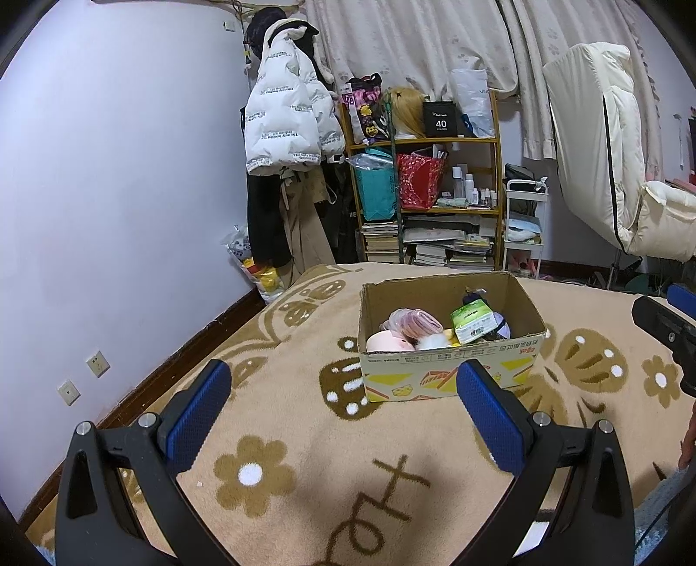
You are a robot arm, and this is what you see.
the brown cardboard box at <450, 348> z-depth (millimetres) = 270
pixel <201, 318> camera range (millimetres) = 1166
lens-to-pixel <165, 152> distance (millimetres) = 865
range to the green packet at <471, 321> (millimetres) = 293
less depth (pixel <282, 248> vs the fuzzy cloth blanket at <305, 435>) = fuzzy cloth blanket at <305, 435>
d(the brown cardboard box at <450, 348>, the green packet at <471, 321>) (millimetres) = 50
